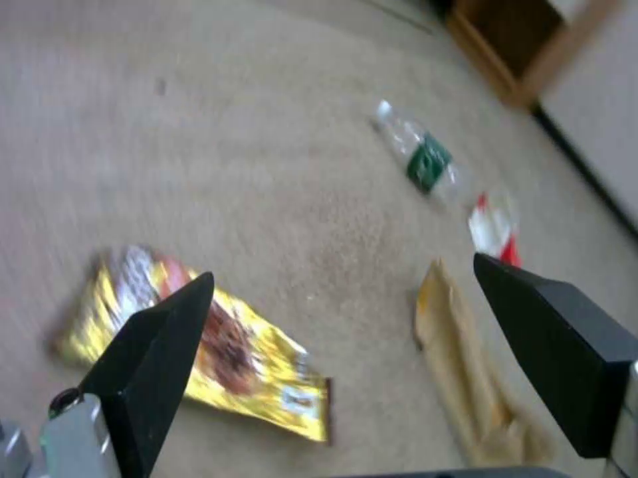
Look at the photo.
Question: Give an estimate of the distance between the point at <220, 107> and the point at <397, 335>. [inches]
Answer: The direct distance between the point at <220, 107> and the point at <397, 335> works out to 12.2 in.

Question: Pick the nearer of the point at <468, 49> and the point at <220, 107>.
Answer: Of the point at <220, 107> and the point at <468, 49>, the one nearer the lens is the point at <220, 107>.

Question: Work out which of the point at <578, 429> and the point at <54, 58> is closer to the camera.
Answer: Between the point at <578, 429> and the point at <54, 58>, the one closer to the camera is the point at <578, 429>.

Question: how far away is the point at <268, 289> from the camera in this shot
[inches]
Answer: The distance from the camera to the point at <268, 289> is 12.8 in.

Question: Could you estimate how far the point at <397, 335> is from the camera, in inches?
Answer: The point at <397, 335> sits 14.9 in from the camera.

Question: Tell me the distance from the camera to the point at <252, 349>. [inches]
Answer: Along the camera's viewing axis, the point at <252, 349> is 10.5 in out.

